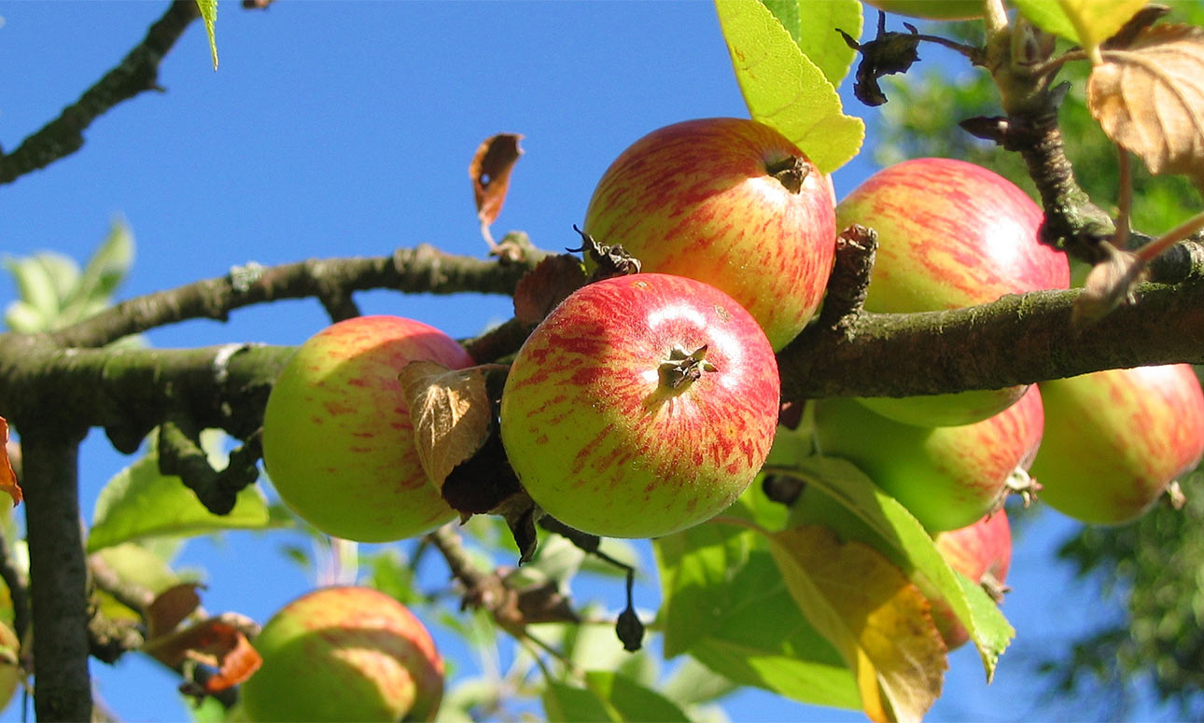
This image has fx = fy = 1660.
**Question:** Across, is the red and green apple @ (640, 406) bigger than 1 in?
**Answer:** Yep.

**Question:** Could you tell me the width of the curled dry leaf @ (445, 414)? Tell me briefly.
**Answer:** Something like 0.8 in.

